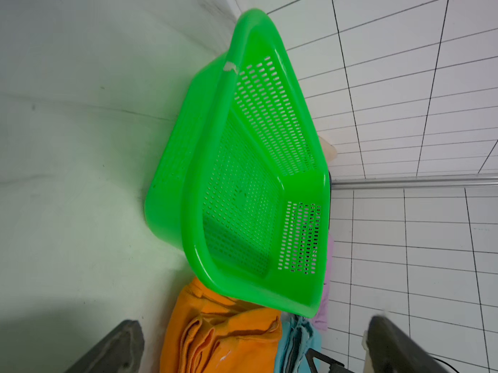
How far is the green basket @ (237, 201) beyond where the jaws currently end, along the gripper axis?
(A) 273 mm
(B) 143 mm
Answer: A
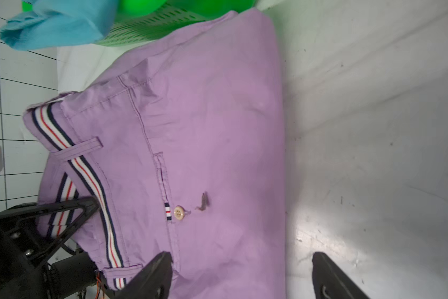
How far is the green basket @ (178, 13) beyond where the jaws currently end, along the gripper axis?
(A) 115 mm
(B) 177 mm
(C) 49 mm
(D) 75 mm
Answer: A
